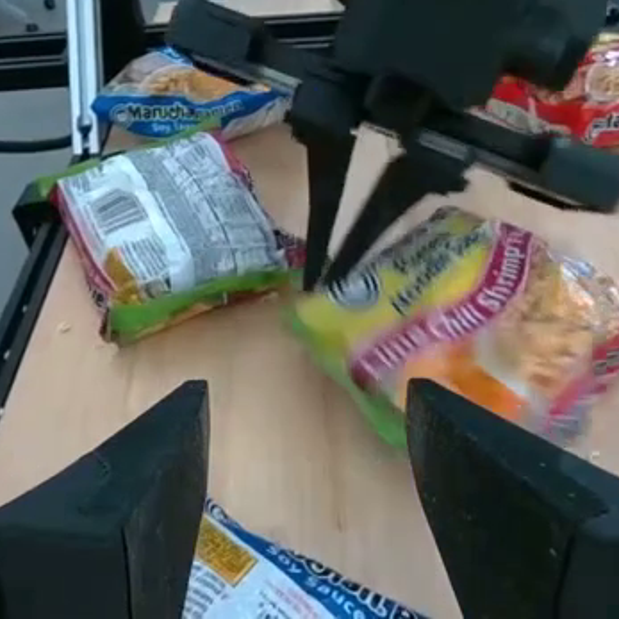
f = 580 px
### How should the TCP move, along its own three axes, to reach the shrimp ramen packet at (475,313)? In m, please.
right 0.071 m; down 0.026 m; forward 0.107 m

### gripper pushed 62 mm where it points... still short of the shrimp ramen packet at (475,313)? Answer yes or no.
yes

